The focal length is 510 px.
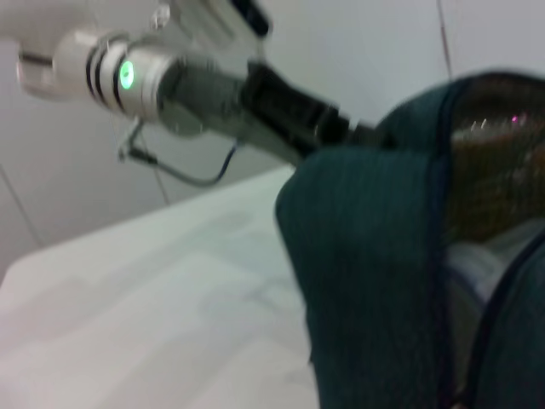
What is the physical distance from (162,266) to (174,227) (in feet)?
0.351

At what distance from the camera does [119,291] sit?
55.6cm

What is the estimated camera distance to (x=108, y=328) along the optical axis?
0.493 meters

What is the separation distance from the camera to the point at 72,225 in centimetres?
138.8

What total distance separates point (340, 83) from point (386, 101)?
143mm

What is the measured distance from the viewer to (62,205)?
136.2cm

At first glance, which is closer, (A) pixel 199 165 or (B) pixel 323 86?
(B) pixel 323 86

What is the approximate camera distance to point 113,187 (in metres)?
1.364

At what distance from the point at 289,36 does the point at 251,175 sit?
47.2 centimetres

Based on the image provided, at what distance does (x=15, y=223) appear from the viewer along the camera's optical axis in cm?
136.1

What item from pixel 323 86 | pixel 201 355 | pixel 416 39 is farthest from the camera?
pixel 323 86

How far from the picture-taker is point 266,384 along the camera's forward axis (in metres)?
0.373

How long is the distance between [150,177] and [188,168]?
0.103m

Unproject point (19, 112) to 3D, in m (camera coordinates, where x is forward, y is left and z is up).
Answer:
(1.255, 0.624, 0.228)

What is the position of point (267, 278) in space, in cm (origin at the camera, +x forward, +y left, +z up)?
(51.1, 1.0, -7.1)

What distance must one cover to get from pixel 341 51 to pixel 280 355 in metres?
0.575

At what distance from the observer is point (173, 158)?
1361 millimetres

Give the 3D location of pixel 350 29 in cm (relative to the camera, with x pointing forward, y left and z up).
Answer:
(77.4, -10.8, 26.4)

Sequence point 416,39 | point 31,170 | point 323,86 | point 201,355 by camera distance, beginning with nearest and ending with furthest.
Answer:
point 201,355 < point 416,39 < point 323,86 < point 31,170

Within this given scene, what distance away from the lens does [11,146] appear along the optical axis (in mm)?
1282

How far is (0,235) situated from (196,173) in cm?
53.5

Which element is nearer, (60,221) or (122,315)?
(122,315)

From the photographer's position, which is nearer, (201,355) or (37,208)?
(201,355)
